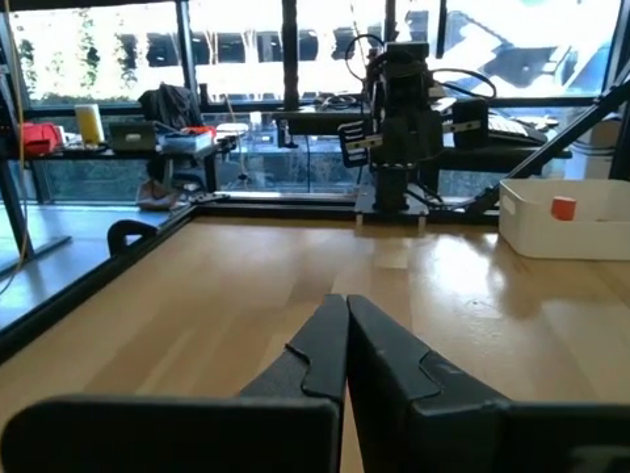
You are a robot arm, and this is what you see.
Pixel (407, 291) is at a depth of 20.3 in.
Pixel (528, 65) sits 118.2 in from the camera.
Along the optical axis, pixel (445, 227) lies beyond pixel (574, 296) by 8.7 in.
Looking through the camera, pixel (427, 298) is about 19.6 in away.
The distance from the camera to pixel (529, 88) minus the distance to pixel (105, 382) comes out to 105.7 in.
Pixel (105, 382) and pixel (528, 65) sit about 133.8 in from each other.
